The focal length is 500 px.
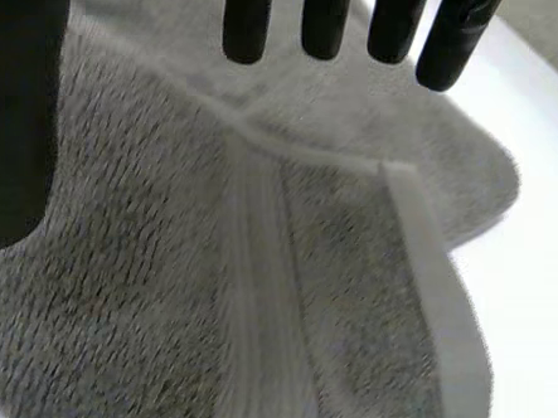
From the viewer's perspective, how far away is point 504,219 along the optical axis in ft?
1.30

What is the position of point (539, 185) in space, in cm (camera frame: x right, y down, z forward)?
(22.8, -2.1, 45.0)

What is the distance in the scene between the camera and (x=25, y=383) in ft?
0.56

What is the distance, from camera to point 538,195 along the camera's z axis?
44.0cm

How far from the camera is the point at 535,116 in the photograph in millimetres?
540

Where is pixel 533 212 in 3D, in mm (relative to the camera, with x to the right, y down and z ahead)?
(208, 2, 421)

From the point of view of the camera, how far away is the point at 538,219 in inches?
16.44

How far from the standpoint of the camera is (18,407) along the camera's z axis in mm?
171

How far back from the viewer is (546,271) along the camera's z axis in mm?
380

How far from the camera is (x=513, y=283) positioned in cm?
35.6

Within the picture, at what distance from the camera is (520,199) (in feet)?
1.39
